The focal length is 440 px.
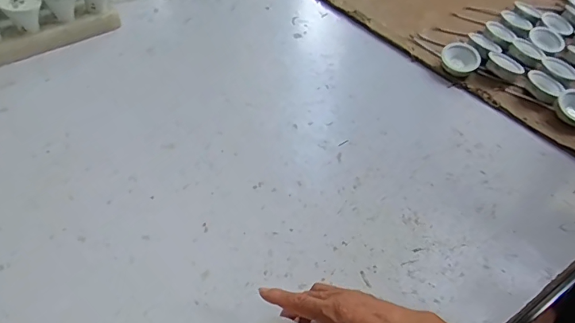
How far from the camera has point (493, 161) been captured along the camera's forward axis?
2.207 ft

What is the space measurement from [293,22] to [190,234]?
1.799ft

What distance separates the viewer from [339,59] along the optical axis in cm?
83.5

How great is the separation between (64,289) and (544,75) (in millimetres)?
832

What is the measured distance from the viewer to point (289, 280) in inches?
20.81

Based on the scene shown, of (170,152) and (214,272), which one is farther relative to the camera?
(170,152)

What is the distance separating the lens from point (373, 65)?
82.1 centimetres

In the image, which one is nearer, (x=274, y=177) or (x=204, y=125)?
(x=274, y=177)

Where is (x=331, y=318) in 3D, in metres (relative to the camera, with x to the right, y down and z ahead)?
(0.044, 0.151, 0.413)

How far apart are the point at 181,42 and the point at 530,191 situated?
674mm

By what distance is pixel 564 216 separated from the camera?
59.6 centimetres

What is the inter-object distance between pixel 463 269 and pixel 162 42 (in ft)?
2.223

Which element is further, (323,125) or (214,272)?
(323,125)

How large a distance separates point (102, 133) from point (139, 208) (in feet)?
0.545

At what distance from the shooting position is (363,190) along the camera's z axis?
0.627 metres

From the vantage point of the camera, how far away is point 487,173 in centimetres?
65.3

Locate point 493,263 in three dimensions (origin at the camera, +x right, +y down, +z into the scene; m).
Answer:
(0.268, 0.132, 0.544)

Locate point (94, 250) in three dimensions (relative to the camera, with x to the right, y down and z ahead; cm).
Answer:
(-23.3, 11.0, 55.4)

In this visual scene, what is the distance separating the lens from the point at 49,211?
0.595 m

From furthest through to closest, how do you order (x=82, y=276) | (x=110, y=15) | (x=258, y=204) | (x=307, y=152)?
(x=110, y=15) > (x=307, y=152) > (x=258, y=204) > (x=82, y=276)

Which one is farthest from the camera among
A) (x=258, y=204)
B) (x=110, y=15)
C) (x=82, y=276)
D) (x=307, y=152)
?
(x=110, y=15)

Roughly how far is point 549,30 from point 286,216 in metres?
0.719

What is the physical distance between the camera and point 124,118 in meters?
0.725
